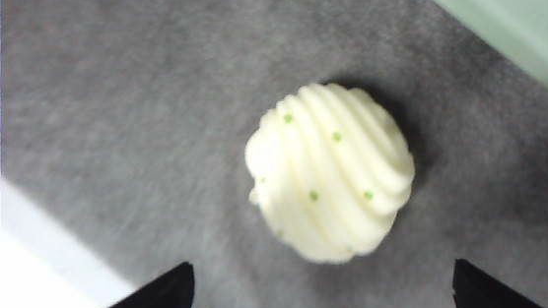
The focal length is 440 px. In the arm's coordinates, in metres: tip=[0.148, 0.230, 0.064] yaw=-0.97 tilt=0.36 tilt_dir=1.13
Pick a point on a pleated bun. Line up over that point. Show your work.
Pleated bun: pixel (330, 172)
Going straight down, the gripper lands at: (335, 260)
Error right in the picture ≈ -0.001 m
Error up in the picture ≈ 0.029 m
Picture right, in the arm's axes = (cos(yaw), sin(yaw)) = (cos(-0.97), sin(-0.97)) = (0.565, -0.825)
Picture up, in the arm's axes = (-sin(yaw), cos(yaw)) = (0.825, 0.565)
Move = error right × picture right + error up × picture up = -0.001 × (0.565, -0.825) + 0.029 × (0.825, 0.565) = (0.023, 0.017) m
New position = tip + move = (0.148, 0.230) + (0.023, 0.017) = (0.171, 0.247) m
Distance to move = √(0.023² + 0.017²) = 0.029 m
Lined up before the move (within 0.02 m)? 0.029 ≥ 0.02, so no
